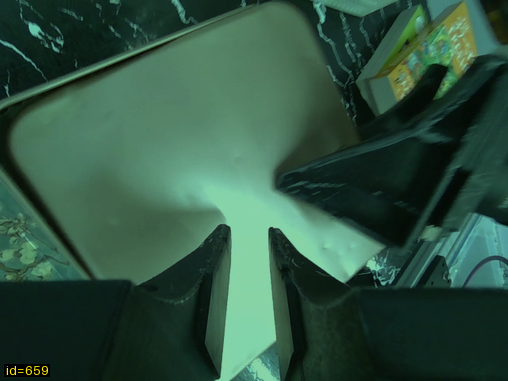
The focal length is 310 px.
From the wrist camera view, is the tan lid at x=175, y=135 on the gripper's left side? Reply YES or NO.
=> YES.
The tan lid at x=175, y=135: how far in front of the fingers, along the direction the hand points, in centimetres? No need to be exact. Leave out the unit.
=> 5
